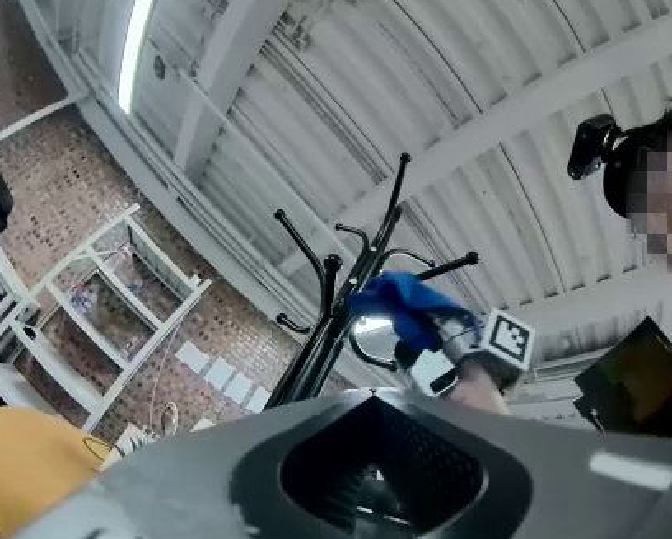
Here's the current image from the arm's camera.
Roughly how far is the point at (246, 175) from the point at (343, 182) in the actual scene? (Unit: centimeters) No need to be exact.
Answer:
116cm
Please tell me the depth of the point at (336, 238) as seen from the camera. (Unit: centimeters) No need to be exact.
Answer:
206cm
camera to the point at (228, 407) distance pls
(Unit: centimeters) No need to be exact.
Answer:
247cm
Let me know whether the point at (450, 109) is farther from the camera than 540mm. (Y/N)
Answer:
Y
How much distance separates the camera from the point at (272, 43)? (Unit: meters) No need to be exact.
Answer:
1.50m
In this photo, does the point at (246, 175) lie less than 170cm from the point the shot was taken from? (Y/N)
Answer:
N
